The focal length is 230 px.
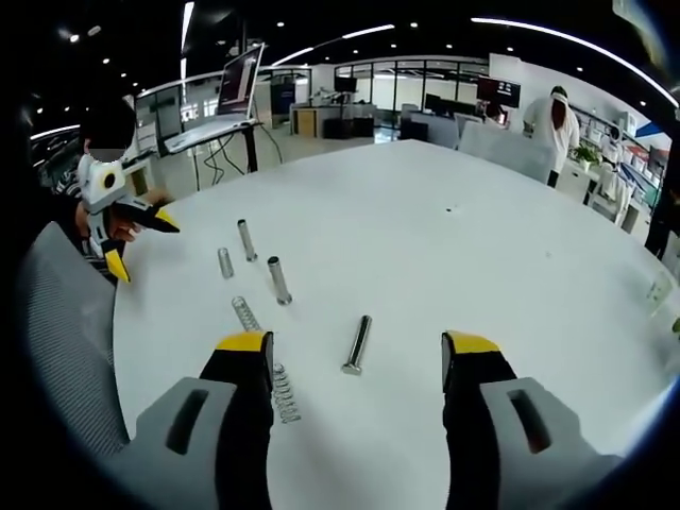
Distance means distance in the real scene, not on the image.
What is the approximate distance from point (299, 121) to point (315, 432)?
5259mm

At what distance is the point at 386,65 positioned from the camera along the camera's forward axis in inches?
171.97

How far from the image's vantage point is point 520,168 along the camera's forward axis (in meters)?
0.802

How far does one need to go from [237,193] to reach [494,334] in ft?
1.942

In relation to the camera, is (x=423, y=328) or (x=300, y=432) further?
(x=423, y=328)

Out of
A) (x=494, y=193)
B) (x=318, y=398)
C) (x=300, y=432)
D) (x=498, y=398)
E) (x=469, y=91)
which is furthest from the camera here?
(x=469, y=91)

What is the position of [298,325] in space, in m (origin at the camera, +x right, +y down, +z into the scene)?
(-0.051, 0.082, 0.218)

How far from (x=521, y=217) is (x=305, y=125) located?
480.7cm

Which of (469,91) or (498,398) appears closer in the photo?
(498,398)

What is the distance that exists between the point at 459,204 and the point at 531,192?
43.9 cm

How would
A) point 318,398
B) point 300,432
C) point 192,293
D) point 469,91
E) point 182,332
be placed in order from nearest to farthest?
1. point 300,432
2. point 318,398
3. point 182,332
4. point 192,293
5. point 469,91

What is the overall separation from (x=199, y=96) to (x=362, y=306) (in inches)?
254.35

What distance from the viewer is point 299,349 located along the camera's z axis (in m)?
0.194

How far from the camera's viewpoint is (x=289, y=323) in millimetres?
219

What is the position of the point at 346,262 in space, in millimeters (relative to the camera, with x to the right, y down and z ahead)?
(-2, 24, 309)

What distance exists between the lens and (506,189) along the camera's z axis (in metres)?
0.583

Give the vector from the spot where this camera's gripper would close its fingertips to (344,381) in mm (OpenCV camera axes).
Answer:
(-7, 54, 41)

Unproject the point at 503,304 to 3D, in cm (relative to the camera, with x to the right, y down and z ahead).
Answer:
(19.9, 7.5, 23.3)

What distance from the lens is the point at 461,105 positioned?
2925 millimetres

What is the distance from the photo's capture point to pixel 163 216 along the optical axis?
233 mm

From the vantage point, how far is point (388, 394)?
0.511 ft

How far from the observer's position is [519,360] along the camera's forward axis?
0.162m

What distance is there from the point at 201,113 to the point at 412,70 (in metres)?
5.289

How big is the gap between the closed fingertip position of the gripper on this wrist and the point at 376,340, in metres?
0.088

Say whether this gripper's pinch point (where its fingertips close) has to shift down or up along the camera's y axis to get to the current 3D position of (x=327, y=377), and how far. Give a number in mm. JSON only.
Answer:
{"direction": "down", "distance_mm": 52}

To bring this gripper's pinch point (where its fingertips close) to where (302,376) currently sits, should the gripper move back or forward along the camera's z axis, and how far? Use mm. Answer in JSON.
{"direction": "forward", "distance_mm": 44}
